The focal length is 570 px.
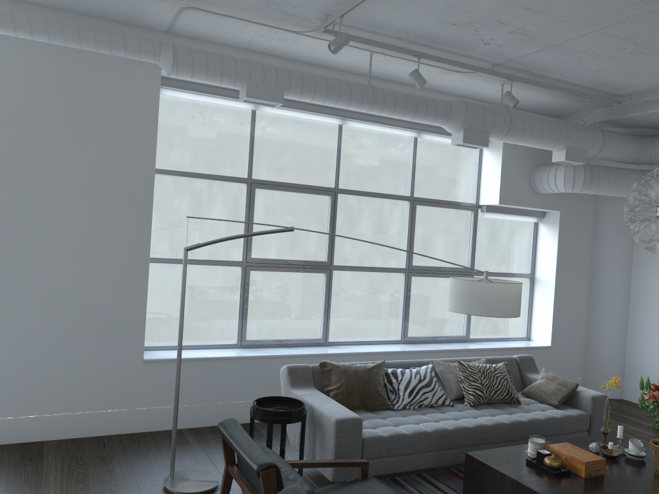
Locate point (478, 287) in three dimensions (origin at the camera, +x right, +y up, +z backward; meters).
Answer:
(0.86, -0.24, -3.30)

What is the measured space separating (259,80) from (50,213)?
1851 millimetres

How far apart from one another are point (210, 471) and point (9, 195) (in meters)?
2.45

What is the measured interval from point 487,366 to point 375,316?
19687mm

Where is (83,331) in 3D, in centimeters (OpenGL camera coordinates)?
(-190, -65, -440)

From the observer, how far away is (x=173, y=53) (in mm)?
3931

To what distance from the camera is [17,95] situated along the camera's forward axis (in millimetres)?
4142

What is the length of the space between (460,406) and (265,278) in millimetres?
16784

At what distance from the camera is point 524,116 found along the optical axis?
5350mm

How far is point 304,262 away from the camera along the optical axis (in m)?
5.55

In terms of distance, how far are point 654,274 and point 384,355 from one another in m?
3.36

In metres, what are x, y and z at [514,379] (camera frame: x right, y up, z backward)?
(1.68, -1.20, -5.19)

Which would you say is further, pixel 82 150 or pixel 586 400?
pixel 586 400

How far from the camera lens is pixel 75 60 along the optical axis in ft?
14.1

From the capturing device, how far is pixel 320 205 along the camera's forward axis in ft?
75.5

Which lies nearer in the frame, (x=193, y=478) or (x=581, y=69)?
(x=193, y=478)

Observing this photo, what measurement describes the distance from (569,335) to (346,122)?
3.68 m

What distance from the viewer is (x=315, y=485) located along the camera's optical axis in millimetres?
3818

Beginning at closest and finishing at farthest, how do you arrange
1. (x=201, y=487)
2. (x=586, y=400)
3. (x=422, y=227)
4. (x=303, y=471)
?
(x=201, y=487) < (x=303, y=471) < (x=586, y=400) < (x=422, y=227)

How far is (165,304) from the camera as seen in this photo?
714 inches

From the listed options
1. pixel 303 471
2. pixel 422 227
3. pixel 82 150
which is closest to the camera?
pixel 303 471

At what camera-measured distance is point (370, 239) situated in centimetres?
2423

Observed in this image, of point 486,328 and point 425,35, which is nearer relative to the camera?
point 425,35
